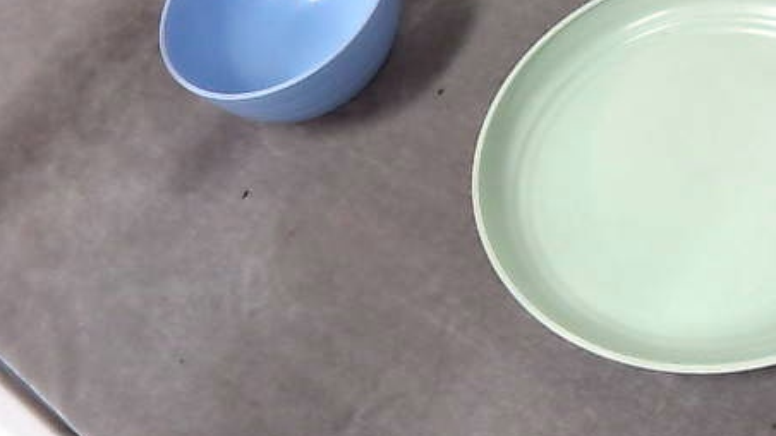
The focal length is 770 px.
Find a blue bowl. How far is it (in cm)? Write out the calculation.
Location: (278, 24)
Opposite edges: (163, 9), (399, 9)
Size in pixels = 399 - 163 = 236 px
Actual size ≈ 13.3 cm
Distance = focal length * actual size / size in pixels = 770 * 13.3 / 236 = 43.4 cm
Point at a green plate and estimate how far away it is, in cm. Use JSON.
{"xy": [725, 158], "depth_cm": 34.4}
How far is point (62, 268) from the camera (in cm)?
45.1
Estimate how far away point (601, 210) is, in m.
0.354
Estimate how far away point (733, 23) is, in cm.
36.5
